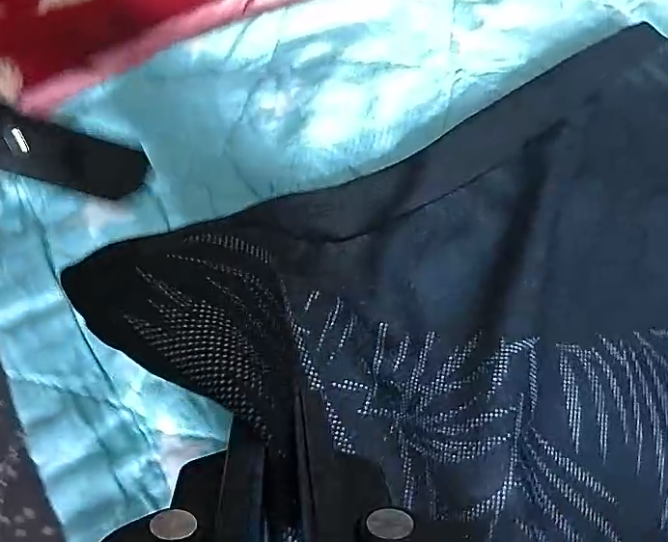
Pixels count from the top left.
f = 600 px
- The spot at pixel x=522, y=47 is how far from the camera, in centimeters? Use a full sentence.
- The spot at pixel x=522, y=47 lies at roughly 30.4 centimeters from the camera.
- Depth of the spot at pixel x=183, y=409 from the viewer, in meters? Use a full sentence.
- The camera sees the spot at pixel x=183, y=409 at a depth of 0.190 meters.
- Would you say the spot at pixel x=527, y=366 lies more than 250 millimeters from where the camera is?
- No.
